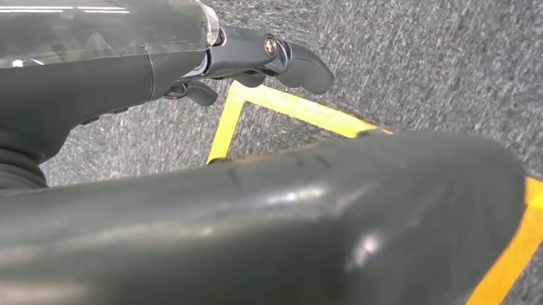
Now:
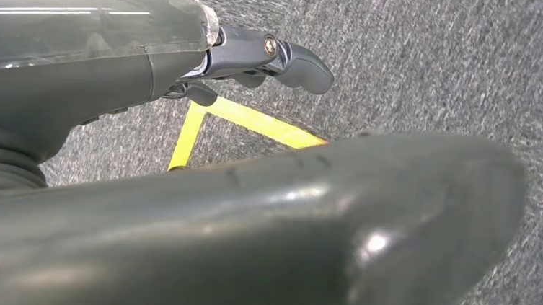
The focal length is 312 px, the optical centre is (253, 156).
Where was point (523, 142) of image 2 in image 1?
out of view
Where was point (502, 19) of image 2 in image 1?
out of view
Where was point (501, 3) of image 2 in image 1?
out of view
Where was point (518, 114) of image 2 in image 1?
out of view
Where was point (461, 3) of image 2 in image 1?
out of view
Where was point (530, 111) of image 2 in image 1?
out of view
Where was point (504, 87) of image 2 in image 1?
out of view
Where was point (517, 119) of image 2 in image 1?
out of view
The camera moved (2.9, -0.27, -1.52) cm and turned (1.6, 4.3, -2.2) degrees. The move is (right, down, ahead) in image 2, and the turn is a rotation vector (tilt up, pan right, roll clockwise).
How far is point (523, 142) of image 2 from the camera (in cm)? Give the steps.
Match in image 1: out of view, so can't triangulate
Depth by eye ≈ 37.7 cm
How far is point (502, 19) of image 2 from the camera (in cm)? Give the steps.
Match in image 1: out of view, so can't triangulate
Depth by eye ≈ 36.4 cm
